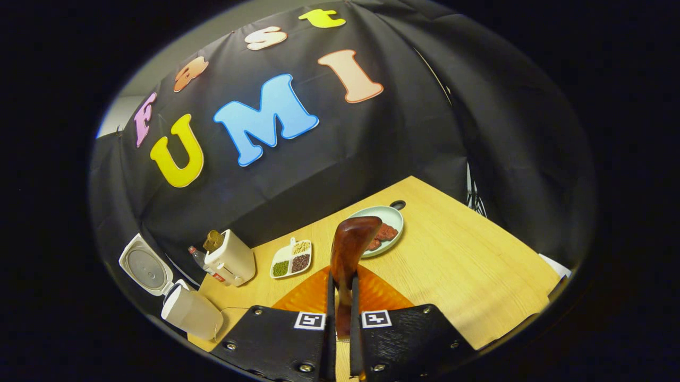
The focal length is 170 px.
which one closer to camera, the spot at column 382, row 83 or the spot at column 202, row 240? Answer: spot at column 382, row 83
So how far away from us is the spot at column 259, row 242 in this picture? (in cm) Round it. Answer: 68
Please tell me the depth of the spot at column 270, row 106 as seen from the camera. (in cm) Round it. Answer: 52
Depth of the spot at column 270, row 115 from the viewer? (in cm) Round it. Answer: 53
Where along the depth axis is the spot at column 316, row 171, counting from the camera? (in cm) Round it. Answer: 62
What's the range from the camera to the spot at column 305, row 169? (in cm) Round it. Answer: 61
